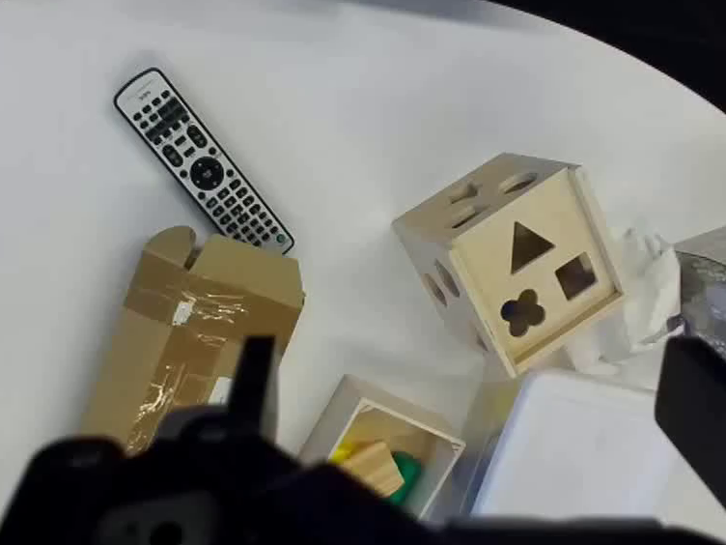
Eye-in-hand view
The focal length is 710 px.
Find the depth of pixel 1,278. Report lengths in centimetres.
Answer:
63 cm
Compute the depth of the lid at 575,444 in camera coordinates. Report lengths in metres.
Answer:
0.71 m
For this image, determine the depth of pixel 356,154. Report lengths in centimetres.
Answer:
70 cm
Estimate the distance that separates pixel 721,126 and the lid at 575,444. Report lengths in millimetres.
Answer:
394 mm
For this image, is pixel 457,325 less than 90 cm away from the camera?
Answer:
yep
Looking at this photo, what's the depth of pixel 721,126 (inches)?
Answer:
32 in
